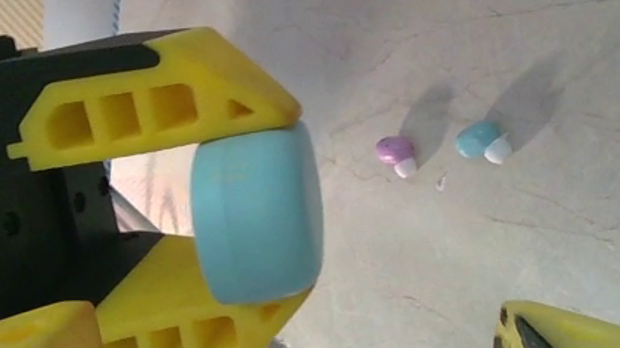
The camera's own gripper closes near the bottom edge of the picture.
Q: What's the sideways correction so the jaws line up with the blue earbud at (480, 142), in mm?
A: 89 mm to the right
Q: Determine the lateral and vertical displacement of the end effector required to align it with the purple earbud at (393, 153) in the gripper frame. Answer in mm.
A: 56 mm to the right, then 91 mm down
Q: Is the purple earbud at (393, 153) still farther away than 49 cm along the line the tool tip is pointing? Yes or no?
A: no
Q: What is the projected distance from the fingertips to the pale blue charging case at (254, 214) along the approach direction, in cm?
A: about 3.8 cm
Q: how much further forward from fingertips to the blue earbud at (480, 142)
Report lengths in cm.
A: about 17.5 cm
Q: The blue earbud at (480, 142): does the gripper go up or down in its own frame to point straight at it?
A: down
